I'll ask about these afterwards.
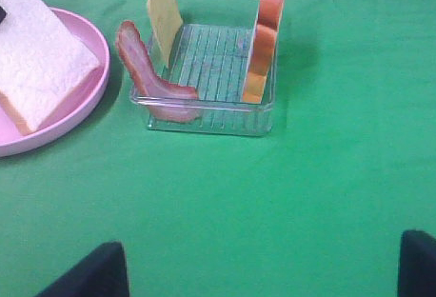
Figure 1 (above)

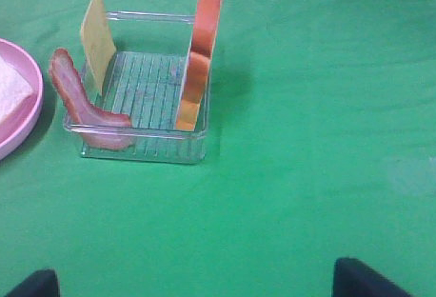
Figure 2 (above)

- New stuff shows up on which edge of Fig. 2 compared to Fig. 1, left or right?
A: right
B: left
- A
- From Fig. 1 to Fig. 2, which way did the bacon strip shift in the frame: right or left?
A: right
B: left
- B
